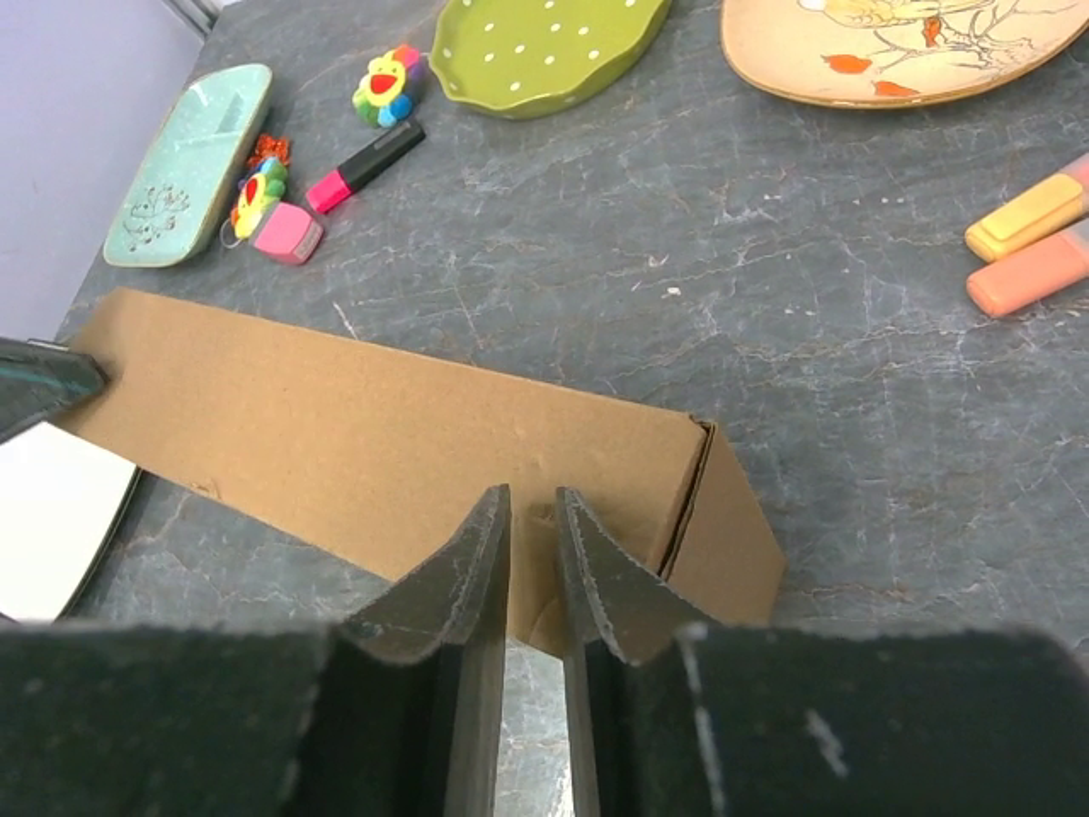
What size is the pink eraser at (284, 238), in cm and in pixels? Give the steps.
Physical span ≈ 4.2 cm
Endpoints: (274, 257), (302, 210)
Span in pixels = √((302 − 274)² + (257 − 210)²) = 55 px
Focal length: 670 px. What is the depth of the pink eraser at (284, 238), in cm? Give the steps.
Distance from the camera = focal length × physical span / span in pixels = 670 × 4.2 / 55 = 51.2 cm
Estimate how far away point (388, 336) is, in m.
0.45
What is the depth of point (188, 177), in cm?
61.4
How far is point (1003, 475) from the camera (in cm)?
27.7
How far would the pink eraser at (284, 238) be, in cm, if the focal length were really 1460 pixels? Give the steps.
Distance from the camera = focal length × physical span / span in pixels = 1460 × 4.2 / 55 = 111.5 cm
